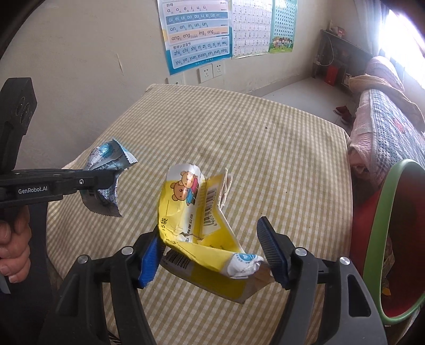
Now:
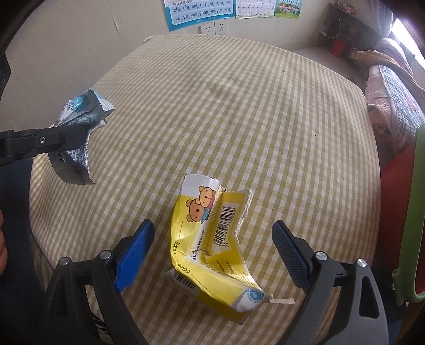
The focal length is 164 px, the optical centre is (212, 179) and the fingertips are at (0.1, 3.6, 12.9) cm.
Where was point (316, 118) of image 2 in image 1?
[289, 175]
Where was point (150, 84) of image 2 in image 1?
[152, 145]
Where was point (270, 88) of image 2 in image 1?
[251, 150]
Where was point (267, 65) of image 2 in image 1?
[252, 123]
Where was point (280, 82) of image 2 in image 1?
[261, 142]
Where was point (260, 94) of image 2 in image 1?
[242, 157]
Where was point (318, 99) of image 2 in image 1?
[295, 154]
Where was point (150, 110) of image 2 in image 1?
[152, 172]
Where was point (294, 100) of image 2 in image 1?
[271, 159]
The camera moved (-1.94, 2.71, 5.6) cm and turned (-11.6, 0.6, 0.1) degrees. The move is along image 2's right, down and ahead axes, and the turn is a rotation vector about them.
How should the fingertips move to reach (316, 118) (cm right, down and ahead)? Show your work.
In image 1: (289, 175)
Lens distortion: too large to triangulate
Estimated depth ≈ 17.4 cm
Right of the camera ≈ 13.7 cm
Down from the camera ≈ -8.0 cm
Offset = (right, down, depth) - fingertips = (13.7, -8.0, 17.4) - (0.1, 3.6, 12.9) = (13.6, -11.6, 4.5) cm
If I closed now, would that point be between the fingertips? no
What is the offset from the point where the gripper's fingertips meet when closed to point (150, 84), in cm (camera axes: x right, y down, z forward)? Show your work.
In image 1: (152, 145)
Lens distortion: too large to triangulate
Estimated depth ≈ 20.8 cm
Right of the camera ≈ -9.5 cm
Down from the camera ≈ -14.5 cm
Offset = (right, down, depth) - fingertips = (-9.5, -14.5, 20.8) - (0.1, 3.6, 12.9) = (-9.6, -18.1, 7.9) cm
If I closed now, would that point be between the fingertips? no
